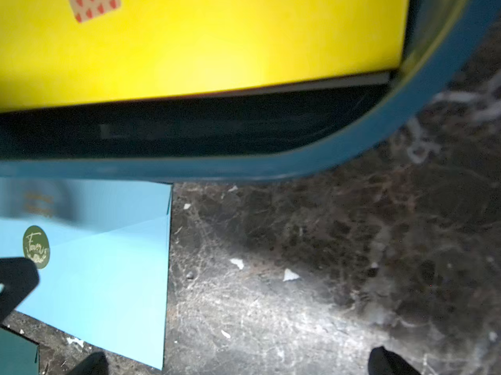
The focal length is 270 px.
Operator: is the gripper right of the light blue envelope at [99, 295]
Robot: Yes
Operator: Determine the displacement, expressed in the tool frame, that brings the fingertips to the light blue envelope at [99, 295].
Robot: 0.095 metres left; 0.040 metres down; 0.073 metres forward
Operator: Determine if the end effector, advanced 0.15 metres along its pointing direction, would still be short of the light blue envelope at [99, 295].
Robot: No
